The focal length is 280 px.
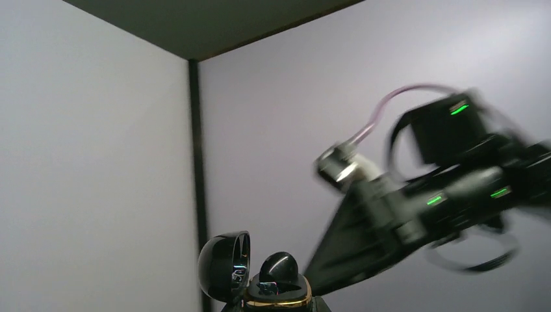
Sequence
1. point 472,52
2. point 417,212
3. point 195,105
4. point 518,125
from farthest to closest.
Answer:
point 195,105
point 472,52
point 518,125
point 417,212

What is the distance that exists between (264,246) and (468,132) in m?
0.664

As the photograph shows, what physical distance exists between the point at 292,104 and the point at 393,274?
50.1 cm

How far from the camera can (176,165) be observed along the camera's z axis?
86.6 cm

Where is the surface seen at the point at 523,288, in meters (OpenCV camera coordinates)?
(0.477, 0.253, 0.544)

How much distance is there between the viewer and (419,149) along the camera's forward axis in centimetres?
27.3

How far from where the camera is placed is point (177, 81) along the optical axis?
0.916 m

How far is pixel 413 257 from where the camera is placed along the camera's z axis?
0.635m

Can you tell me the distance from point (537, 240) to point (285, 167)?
56.1cm

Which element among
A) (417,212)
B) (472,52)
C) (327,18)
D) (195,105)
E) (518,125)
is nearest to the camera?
(417,212)

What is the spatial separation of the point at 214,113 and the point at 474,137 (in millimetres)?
797

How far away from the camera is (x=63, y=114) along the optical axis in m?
0.607

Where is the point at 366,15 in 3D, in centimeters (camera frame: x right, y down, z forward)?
(22.6, -36.6, 72.0)

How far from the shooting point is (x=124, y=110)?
735 mm

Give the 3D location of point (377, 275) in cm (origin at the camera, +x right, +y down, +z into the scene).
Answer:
(23.7, 28.0, 66.7)

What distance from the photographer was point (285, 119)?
81.0 cm

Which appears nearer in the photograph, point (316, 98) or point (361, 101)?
point (361, 101)

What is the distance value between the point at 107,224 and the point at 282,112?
527 millimetres

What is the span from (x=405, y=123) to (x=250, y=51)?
0.708 m

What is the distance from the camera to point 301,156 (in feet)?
2.557

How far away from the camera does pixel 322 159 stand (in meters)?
0.297

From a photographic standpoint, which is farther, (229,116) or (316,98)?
(229,116)

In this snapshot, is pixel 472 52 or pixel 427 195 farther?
pixel 472 52
